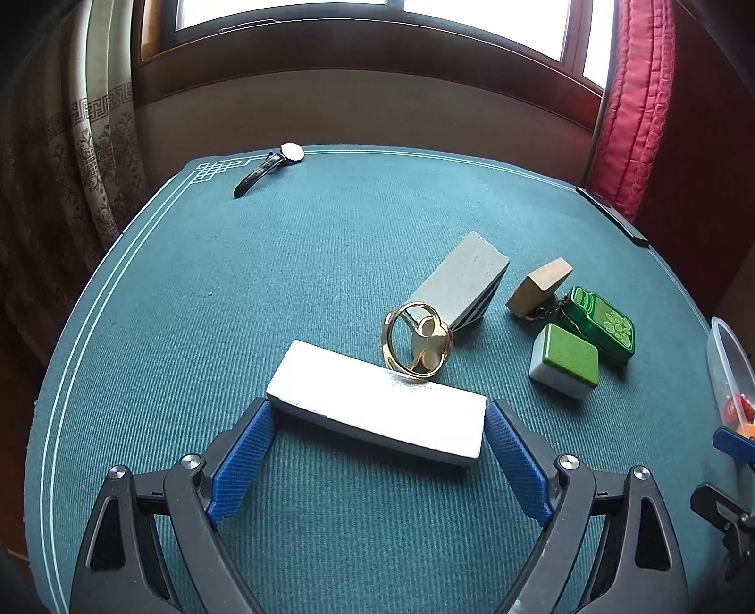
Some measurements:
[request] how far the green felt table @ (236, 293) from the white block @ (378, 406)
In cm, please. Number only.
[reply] 11.4
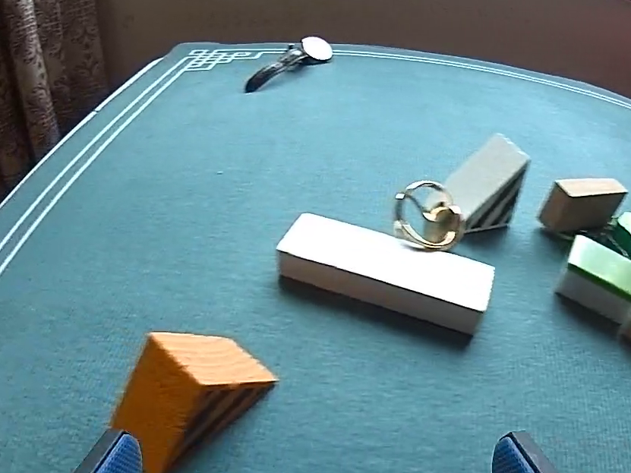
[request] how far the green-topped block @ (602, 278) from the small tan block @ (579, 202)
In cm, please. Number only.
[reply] 5.1
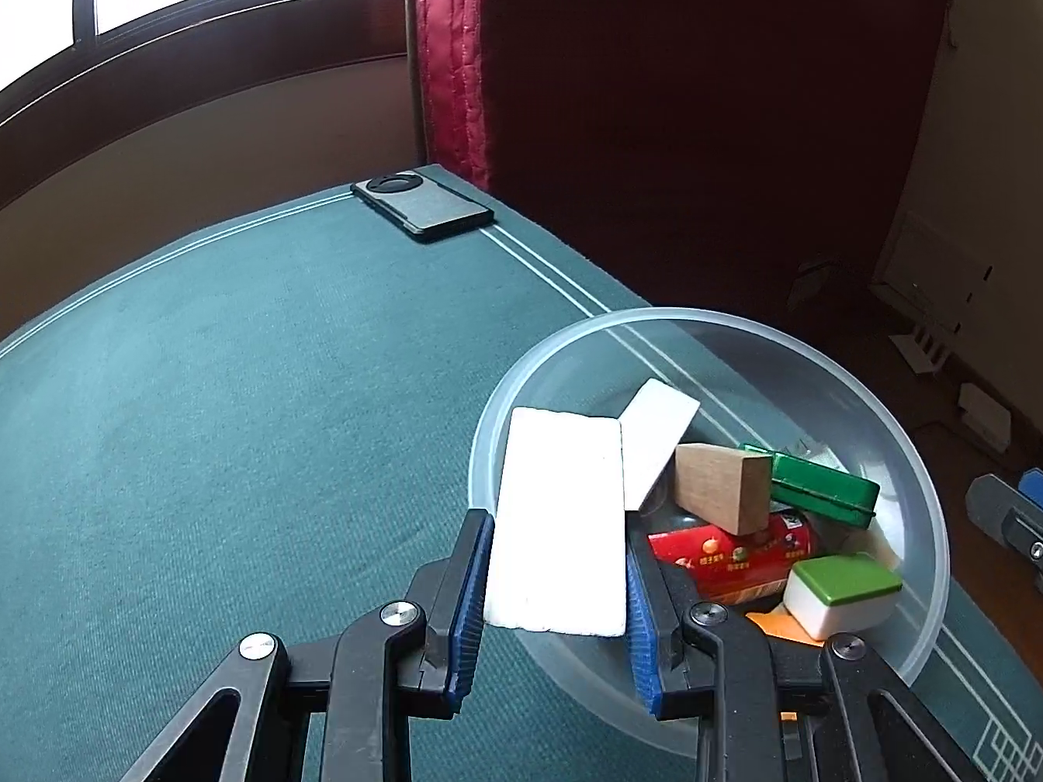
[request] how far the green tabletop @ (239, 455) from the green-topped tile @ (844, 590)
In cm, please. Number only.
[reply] 27.2
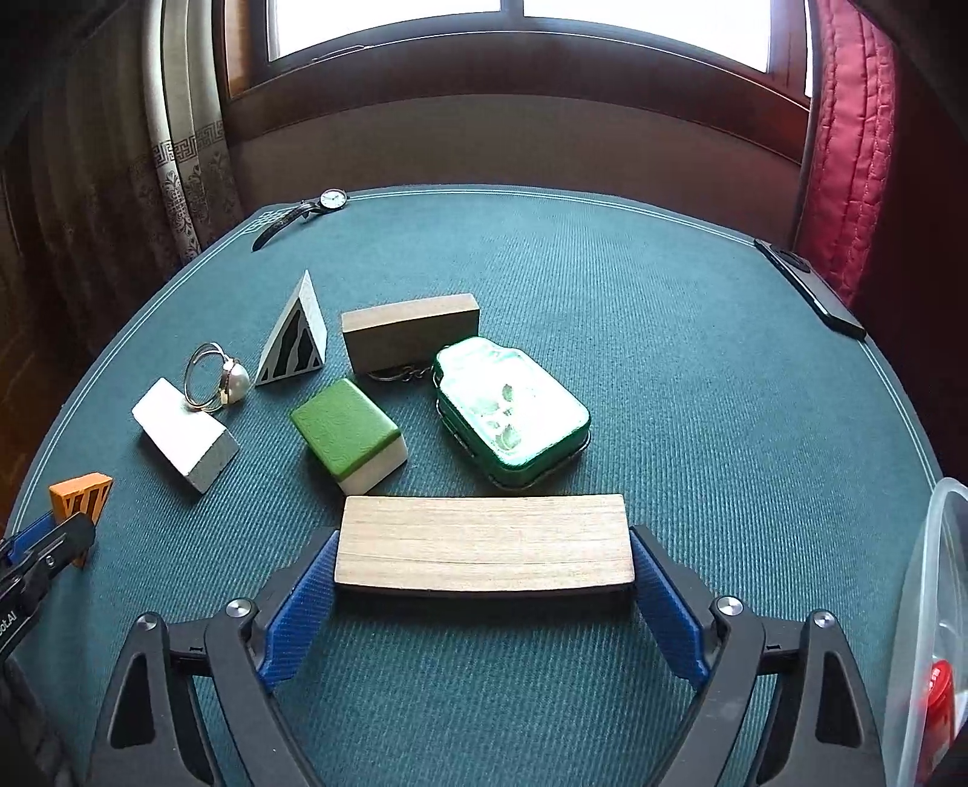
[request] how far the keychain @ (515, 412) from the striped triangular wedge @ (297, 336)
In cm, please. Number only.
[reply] 10.8
